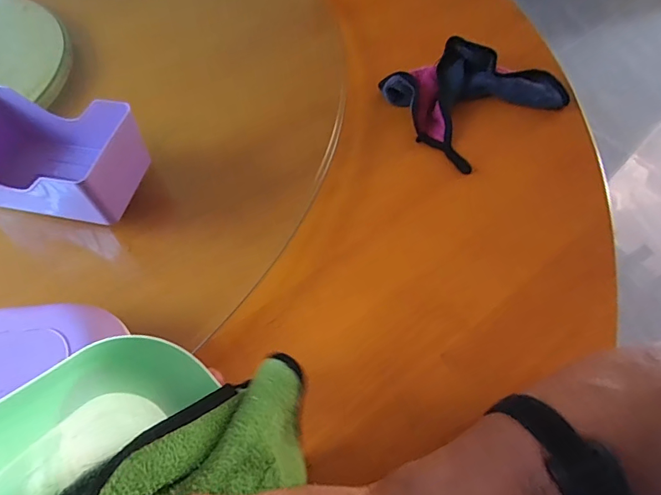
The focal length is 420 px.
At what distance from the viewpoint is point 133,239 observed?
39.0 centimetres

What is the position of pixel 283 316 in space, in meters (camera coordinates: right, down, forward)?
(-0.040, 0.059, 0.355)

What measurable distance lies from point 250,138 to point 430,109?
0.639 ft

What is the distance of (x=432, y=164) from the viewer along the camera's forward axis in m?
0.434

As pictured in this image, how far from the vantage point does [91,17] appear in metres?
0.526

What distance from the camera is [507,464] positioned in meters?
0.218

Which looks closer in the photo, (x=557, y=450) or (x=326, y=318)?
(x=557, y=450)

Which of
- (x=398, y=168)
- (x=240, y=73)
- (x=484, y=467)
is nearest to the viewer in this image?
(x=484, y=467)

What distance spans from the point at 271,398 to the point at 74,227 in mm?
261

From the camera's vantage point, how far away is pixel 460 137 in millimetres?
446

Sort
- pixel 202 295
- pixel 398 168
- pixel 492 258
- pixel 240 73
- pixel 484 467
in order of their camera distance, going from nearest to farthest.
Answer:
pixel 484 467 → pixel 202 295 → pixel 492 258 → pixel 398 168 → pixel 240 73

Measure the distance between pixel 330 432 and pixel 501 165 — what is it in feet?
0.984

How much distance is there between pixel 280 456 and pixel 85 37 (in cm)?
53.2

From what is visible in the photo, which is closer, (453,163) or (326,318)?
(326,318)

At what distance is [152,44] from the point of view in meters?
0.496

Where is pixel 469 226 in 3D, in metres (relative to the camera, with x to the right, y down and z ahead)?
(0.131, -0.019, 0.402)

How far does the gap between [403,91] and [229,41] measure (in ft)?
0.692

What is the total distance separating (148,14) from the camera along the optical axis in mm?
519

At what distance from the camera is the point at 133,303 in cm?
34.4

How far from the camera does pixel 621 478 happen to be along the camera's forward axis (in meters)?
0.218

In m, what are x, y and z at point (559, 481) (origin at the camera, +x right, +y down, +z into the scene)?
(0.115, 0.118, 0.213)

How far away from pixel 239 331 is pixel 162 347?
132 millimetres
